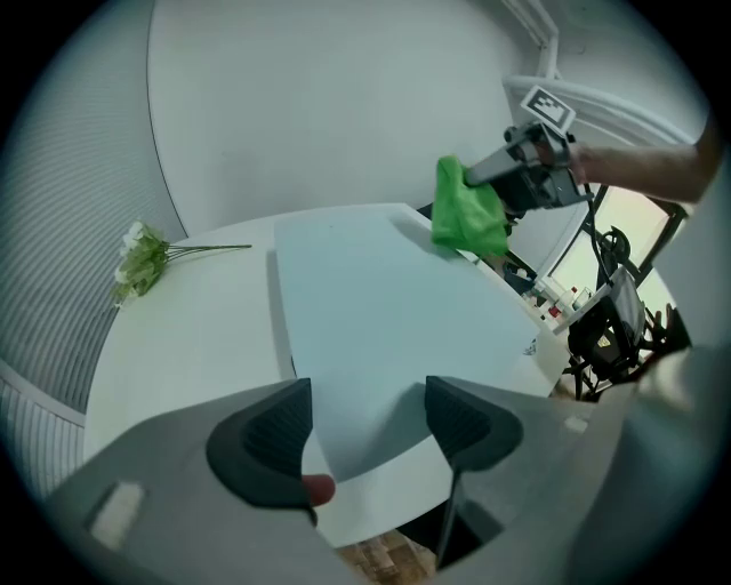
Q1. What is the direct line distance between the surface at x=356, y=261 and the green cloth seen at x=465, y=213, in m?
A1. about 0.157 meters

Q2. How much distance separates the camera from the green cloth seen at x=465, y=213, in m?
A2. about 0.192 meters

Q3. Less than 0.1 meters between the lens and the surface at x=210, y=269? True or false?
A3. false

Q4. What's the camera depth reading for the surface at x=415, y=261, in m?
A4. about 0.166 meters

